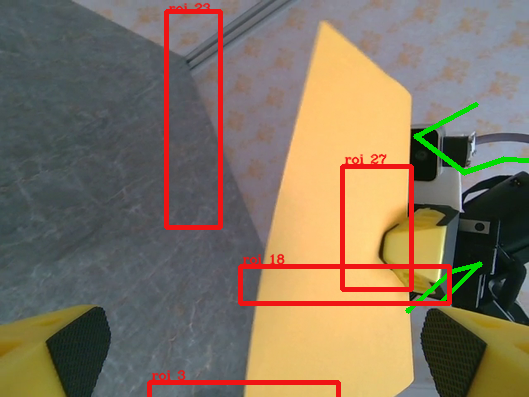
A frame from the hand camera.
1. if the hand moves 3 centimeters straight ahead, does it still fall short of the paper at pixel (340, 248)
Yes.
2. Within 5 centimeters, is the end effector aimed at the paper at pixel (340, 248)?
Yes.
